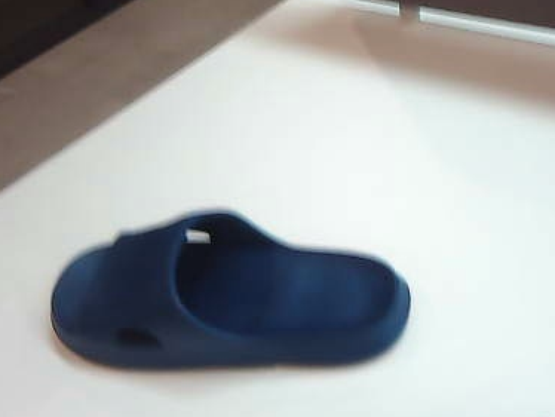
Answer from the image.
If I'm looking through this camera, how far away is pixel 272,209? 601 millimetres.
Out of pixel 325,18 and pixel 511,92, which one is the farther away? Pixel 325,18.
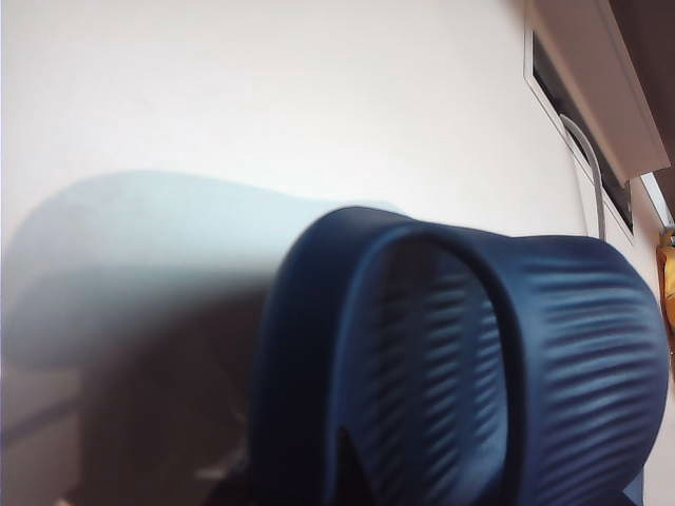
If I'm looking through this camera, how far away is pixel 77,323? 119 millimetres.
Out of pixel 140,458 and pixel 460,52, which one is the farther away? Pixel 460,52.
